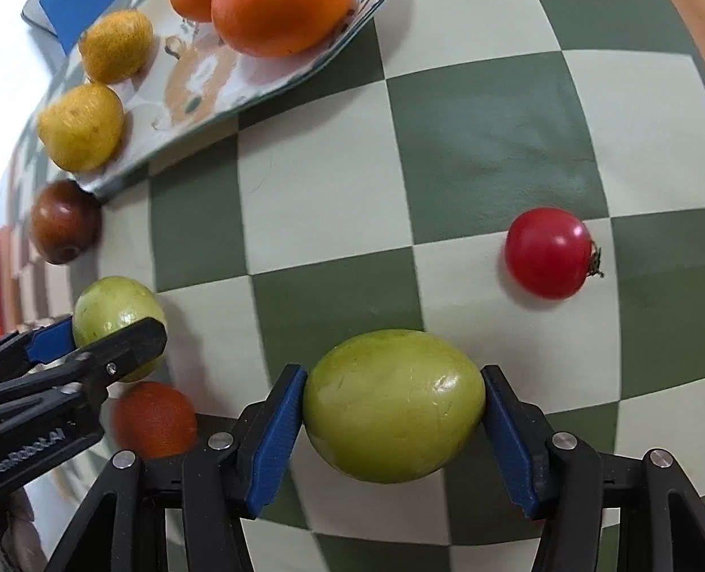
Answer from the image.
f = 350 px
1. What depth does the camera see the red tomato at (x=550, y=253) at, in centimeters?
About 9.2 cm
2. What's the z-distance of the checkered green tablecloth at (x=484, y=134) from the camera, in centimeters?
About 10.8 cm
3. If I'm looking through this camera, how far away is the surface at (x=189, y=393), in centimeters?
About 17.3 cm
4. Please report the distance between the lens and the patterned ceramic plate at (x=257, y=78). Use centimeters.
About 12.5 cm
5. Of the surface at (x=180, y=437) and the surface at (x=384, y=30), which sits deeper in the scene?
The surface at (x=180, y=437)
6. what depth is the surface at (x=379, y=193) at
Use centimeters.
About 12.5 cm
